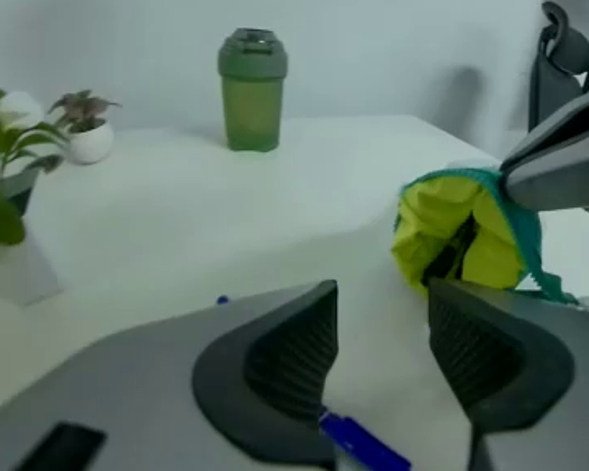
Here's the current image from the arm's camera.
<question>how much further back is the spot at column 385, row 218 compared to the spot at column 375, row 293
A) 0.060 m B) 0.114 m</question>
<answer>A</answer>
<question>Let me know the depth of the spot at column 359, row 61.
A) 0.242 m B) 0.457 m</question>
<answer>B</answer>
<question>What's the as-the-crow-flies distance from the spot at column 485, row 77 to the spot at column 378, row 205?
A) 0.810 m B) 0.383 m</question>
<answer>A</answer>
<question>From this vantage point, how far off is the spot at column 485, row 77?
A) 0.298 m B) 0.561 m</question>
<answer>B</answer>
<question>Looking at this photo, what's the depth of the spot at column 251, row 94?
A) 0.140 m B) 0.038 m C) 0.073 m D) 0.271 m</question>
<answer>D</answer>
